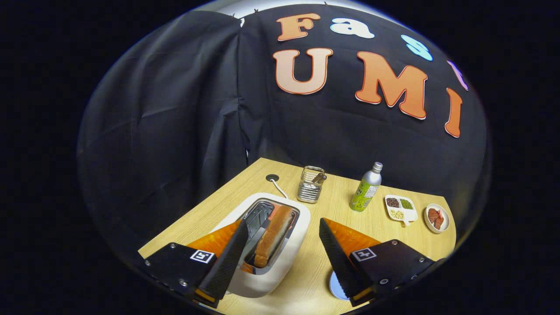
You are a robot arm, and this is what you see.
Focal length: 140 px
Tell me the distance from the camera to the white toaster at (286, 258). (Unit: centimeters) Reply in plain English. That's 13.8cm.
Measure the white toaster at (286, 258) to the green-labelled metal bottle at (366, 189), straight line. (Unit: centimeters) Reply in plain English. About 34.3cm.
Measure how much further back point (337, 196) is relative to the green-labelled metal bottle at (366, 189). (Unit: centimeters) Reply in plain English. About 12.3cm further away.
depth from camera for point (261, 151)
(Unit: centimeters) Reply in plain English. About 99.4cm.
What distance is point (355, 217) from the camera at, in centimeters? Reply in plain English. I'd say 39.5cm.
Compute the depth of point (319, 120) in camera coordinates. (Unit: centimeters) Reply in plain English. 66.9cm from the camera.
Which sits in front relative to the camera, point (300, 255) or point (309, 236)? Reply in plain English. It looks like point (300, 255) is nearer.
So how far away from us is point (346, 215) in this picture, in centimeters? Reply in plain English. The camera is 40.7cm from point (346, 215).
